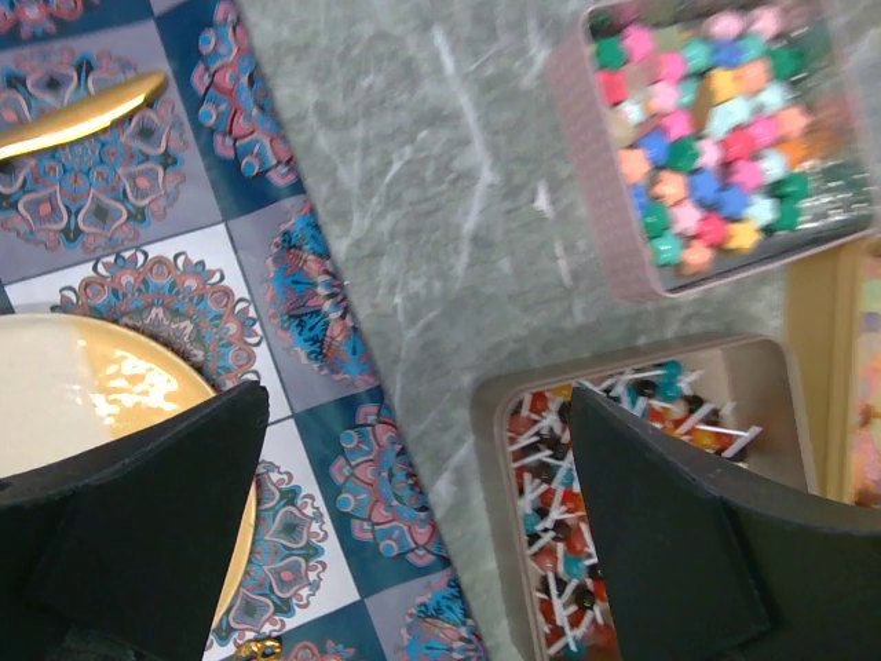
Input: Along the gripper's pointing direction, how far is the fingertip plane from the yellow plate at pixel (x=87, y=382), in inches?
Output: 2.9
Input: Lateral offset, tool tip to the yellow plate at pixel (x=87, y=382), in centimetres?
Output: 17.9 left
